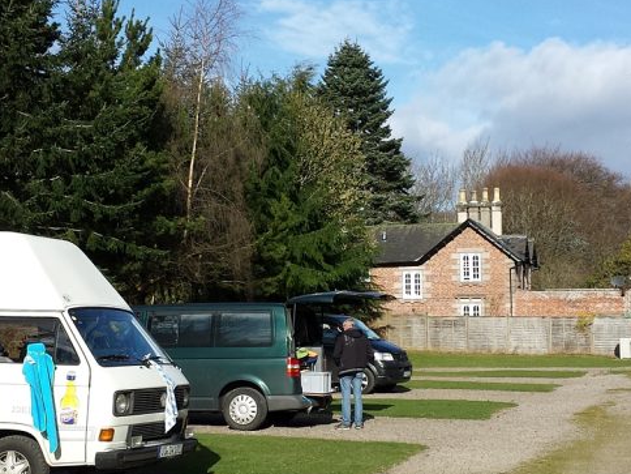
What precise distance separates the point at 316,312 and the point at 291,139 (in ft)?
64.9

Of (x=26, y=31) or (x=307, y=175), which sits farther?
(x=307, y=175)

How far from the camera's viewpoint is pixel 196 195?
3471 centimetres

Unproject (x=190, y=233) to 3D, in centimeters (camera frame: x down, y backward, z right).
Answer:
(-13, -3343, -422)

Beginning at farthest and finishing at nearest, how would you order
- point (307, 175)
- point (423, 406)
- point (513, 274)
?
1. point (513, 274)
2. point (307, 175)
3. point (423, 406)

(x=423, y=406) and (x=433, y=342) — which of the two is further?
(x=433, y=342)

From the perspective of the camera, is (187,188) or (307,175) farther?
(307,175)

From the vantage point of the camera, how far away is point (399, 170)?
69984mm

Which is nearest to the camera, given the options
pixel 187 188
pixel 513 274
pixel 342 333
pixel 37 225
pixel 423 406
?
pixel 342 333

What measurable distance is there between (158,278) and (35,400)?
23040 millimetres

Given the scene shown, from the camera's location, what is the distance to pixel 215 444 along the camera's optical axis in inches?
561

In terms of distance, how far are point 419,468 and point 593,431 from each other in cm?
535

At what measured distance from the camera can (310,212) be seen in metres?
39.7

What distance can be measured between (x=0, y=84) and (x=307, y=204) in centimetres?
1567

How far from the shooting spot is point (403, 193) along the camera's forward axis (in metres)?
70.2

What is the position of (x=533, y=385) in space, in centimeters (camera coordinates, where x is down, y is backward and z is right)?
(412, -2715, 605)

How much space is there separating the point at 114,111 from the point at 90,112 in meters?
0.74

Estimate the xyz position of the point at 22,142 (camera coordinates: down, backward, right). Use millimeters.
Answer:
(-2501, -26422, -7815)

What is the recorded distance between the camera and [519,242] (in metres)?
56.9

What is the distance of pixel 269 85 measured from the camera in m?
39.2

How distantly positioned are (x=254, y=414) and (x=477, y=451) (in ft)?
12.9

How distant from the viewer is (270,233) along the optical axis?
38.3 metres

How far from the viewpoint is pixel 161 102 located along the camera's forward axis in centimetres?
3245
